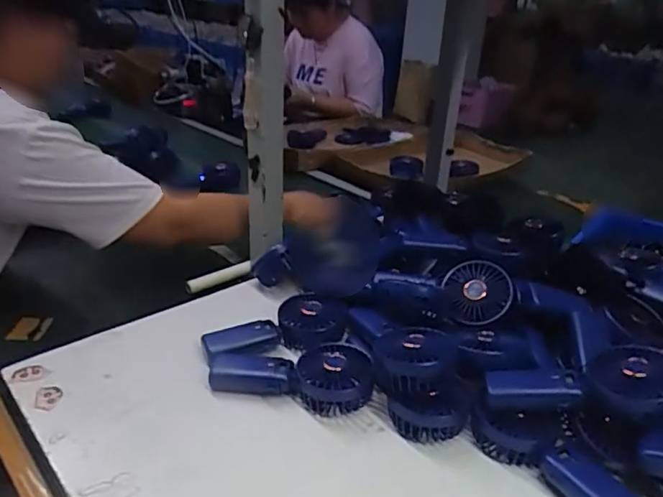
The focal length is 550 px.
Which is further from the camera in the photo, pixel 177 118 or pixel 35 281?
pixel 177 118

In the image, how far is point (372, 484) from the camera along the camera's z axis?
1.699ft

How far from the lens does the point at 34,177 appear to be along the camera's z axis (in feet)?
2.312

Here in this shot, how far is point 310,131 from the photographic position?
72.56 inches

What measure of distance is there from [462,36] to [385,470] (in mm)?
813

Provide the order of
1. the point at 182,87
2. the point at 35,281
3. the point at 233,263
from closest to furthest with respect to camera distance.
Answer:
1. the point at 35,281
2. the point at 233,263
3. the point at 182,87

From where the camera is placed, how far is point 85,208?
761mm

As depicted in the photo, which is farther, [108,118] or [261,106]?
[108,118]

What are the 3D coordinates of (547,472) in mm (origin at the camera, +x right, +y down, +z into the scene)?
(205, 213, 520)

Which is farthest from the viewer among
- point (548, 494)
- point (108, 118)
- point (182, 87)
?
point (182, 87)

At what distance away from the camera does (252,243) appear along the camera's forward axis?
3.055ft

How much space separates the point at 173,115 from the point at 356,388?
1.650m

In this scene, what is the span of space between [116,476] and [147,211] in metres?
0.415

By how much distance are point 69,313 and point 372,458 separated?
525 millimetres

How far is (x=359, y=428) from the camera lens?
59.0 centimetres

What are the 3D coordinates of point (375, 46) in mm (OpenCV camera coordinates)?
(167, -777, 2103)

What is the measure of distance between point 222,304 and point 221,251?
6.58 inches

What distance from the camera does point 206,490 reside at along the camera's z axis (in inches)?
19.75

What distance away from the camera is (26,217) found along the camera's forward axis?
29.07 inches

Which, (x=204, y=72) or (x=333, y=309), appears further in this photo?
(x=204, y=72)

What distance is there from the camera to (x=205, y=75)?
90.60 inches

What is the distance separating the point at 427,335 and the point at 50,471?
0.395 metres

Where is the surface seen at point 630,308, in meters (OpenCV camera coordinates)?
(0.383, 0.077, 0.703)
